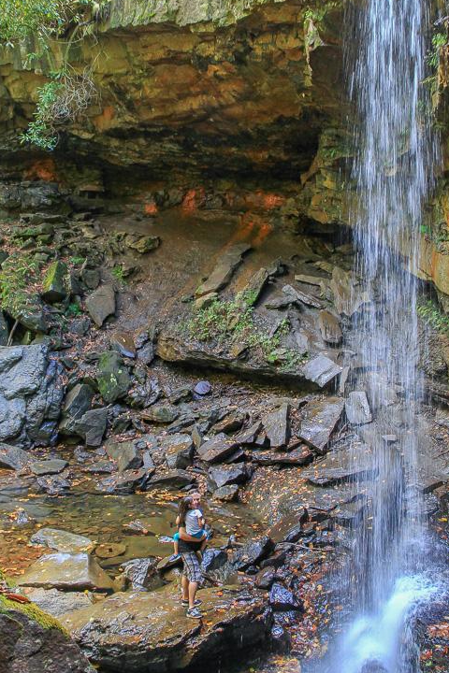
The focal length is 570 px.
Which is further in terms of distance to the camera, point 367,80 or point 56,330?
point 56,330

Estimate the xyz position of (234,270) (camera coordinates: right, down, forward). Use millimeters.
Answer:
(233, -1602, 13551)

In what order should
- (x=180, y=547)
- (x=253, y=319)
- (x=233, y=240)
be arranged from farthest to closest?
(x=233, y=240) → (x=253, y=319) → (x=180, y=547)

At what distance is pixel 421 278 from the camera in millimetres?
9998

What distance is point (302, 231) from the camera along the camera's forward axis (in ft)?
47.5

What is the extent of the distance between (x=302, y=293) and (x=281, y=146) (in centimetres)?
367

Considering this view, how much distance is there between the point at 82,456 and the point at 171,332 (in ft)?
11.0

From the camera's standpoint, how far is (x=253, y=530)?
8.27 m

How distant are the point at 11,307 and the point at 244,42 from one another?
7502 mm

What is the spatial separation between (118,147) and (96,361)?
6.24 m

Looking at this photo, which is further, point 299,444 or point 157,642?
point 299,444

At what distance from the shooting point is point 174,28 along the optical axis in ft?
33.1

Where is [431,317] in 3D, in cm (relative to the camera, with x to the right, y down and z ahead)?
(365, -36, 1009)

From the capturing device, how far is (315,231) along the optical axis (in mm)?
14186

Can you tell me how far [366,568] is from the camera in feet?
23.3

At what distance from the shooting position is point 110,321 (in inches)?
543

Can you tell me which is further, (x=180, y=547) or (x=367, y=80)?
(x=367, y=80)

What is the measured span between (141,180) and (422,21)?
441 inches

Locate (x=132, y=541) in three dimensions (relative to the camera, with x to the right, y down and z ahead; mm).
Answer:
(-1290, 2840, 8169)

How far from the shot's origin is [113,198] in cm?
1719

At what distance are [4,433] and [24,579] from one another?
14.7ft

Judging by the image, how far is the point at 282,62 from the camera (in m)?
9.57

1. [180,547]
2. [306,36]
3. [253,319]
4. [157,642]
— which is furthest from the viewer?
[253,319]
